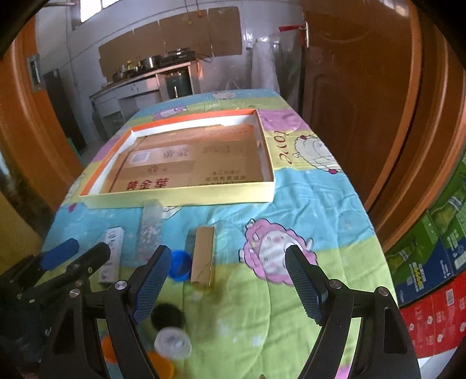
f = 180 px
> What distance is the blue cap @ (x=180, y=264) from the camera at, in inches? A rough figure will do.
7 in
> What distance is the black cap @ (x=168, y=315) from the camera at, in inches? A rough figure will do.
5 in
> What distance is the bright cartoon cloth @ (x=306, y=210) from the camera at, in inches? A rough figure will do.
8 in
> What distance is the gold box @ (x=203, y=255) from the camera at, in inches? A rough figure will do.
6 in
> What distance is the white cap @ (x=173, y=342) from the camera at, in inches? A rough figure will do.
4 in
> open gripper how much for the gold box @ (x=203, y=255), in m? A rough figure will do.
0.02 m
